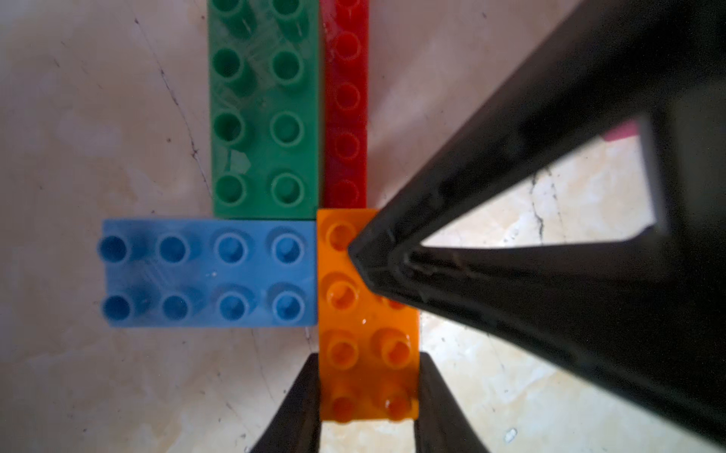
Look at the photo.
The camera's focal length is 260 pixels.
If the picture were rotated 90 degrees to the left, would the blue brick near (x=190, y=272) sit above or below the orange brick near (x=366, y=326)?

Below.

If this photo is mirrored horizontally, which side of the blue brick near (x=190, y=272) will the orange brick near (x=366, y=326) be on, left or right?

Left.

